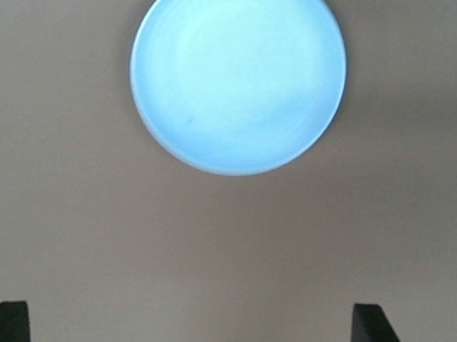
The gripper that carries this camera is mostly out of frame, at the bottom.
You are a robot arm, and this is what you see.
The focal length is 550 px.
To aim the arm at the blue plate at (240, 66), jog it 0.025 m to the right and 0.091 m up.
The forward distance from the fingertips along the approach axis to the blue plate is 0.373 m.
